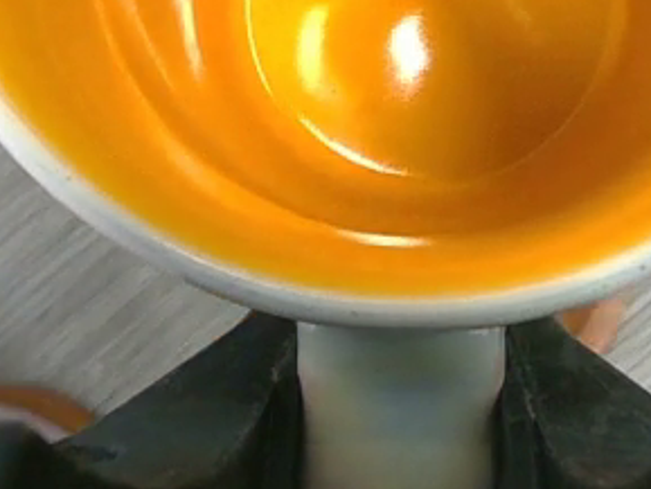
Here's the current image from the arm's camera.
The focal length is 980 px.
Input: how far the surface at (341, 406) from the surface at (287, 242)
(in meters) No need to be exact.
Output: Close to 0.02 meters.
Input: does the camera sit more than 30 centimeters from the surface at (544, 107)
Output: No.
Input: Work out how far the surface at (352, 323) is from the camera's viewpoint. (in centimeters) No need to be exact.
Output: Roughly 8 centimeters from the viewpoint.
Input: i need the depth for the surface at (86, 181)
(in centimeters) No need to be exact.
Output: Around 8 centimeters.
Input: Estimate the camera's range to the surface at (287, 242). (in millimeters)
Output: Somewhere near 84 millimeters.
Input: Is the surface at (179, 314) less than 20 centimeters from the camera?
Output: No.
